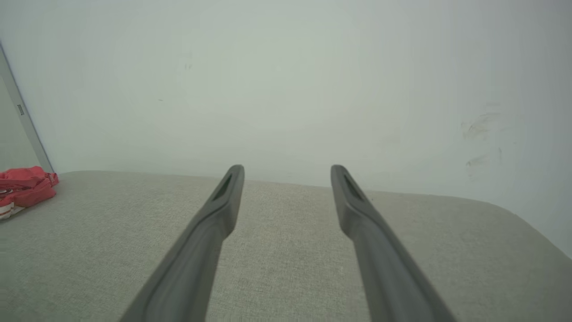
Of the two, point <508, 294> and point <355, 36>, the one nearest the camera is point <508, 294>.
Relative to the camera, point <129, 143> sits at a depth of 70.1 centimeters.
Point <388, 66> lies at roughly 48.5 centimeters from the camera.
